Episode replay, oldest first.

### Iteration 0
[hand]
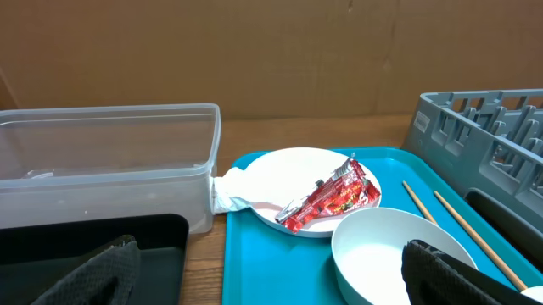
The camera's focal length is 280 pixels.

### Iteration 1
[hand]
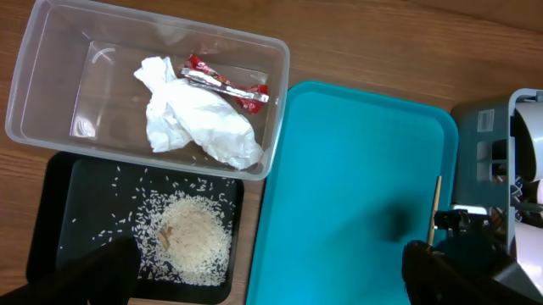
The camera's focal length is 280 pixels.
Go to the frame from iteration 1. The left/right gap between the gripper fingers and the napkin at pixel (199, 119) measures 4 inches to the left.
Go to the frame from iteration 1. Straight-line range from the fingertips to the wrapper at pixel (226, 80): 14 inches.
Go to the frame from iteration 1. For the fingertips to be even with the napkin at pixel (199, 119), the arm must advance 12 inches.
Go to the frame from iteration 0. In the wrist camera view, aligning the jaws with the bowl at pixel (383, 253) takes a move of 5 inches to the right and 6 inches down.
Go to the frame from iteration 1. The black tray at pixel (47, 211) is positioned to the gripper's left.
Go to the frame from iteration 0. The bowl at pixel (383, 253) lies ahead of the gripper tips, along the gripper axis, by 5 inches.
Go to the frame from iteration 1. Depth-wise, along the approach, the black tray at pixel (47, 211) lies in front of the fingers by 9 inches.
